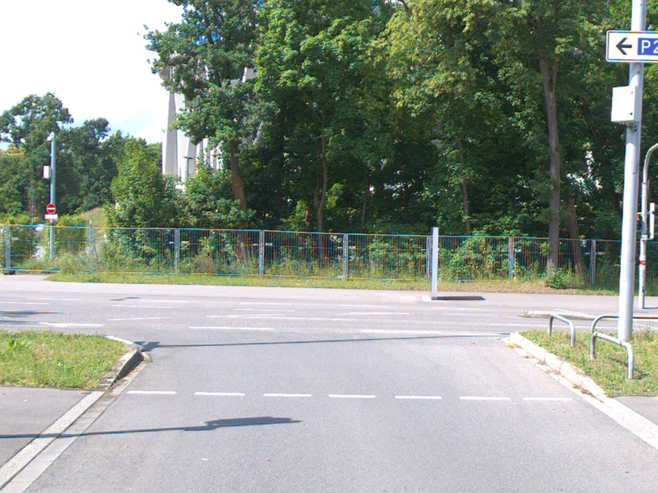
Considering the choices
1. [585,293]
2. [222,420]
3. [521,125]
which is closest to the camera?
[222,420]

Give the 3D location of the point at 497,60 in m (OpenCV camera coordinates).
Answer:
(6.93, -7.31, 40.16)

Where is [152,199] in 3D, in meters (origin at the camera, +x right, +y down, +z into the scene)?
(-7.51, -1.91, 42.78)

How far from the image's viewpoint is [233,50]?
43.0 m

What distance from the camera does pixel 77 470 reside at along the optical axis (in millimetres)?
6854

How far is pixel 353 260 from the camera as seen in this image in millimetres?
42606

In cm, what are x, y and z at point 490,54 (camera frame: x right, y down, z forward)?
(698, -795, 4233)

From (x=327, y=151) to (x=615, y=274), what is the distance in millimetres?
16156

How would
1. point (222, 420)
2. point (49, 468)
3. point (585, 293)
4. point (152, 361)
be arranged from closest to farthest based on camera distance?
point (49, 468) → point (222, 420) → point (152, 361) → point (585, 293)

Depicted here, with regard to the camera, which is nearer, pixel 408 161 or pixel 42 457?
pixel 42 457

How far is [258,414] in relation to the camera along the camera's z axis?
359 inches

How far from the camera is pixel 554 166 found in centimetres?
3880

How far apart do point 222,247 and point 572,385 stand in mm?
34573

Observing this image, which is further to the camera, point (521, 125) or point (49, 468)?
point (521, 125)

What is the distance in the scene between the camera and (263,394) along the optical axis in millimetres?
10450

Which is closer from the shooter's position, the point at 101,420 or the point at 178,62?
the point at 101,420

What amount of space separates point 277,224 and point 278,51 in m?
8.51

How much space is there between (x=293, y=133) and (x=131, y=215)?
11.7 meters

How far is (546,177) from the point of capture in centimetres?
4244

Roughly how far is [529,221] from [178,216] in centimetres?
1524

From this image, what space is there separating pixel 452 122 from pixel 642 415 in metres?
34.6

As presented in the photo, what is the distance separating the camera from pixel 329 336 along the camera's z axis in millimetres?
16210

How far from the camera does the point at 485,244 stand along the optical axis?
43.3m
